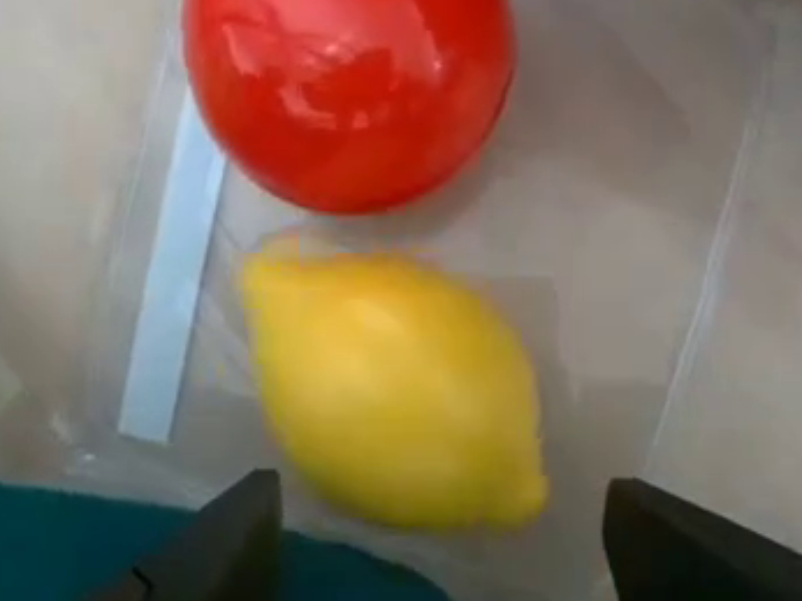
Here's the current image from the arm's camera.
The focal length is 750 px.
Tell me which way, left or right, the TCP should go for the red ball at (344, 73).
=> Left, no doubt.
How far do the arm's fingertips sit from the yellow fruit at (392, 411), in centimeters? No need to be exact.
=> roughly 2 cm
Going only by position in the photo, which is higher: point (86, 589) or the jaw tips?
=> The jaw tips are higher in the photo.
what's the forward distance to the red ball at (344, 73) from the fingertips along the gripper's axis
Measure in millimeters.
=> 24 mm from the fingertips.
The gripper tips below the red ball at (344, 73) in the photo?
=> Yes.
